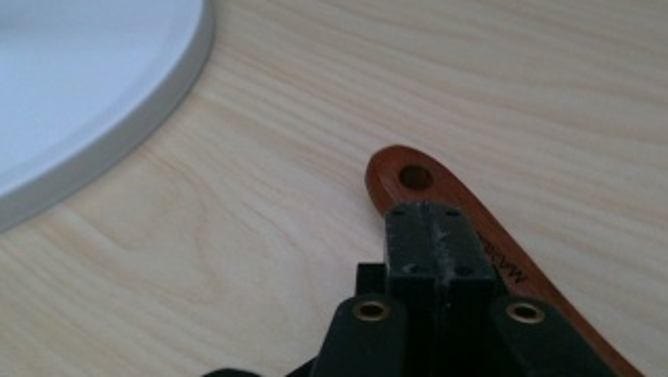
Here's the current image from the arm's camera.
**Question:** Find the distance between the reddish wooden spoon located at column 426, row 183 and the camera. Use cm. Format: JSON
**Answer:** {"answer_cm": 11.7}

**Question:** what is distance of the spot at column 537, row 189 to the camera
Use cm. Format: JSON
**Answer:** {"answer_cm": 13.6}

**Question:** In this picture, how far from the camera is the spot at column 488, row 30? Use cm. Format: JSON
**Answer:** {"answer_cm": 18.7}

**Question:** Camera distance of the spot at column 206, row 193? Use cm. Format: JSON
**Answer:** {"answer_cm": 14.9}

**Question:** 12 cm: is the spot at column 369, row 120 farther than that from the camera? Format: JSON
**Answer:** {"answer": true}

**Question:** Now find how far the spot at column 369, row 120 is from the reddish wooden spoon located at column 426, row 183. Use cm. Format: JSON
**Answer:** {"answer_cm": 5.1}

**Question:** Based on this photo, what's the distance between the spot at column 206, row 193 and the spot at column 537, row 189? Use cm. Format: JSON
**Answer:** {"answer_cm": 10.4}

